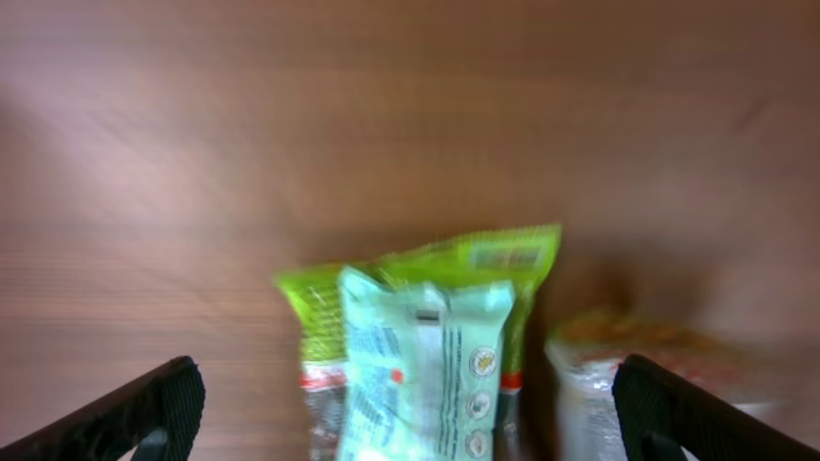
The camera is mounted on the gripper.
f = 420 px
(1) In 3D, how far are the fingertips from the green snack bag at x=423, y=331 (centimetres)? Number only.
Solution: 10.7
(2) How far are the gripper fingertips from the green packet at x=488, y=256 (centimetres)? Number only.
Solution: 13.2
